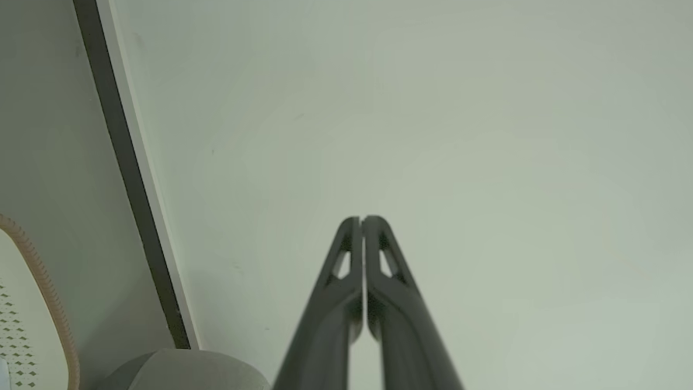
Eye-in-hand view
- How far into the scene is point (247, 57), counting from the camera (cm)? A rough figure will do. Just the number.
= 66
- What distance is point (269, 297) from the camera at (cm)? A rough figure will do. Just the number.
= 91
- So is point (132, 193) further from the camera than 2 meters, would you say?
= no
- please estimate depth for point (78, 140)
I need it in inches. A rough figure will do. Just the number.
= 26
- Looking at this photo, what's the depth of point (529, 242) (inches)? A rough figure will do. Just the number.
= 31
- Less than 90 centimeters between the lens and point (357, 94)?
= yes
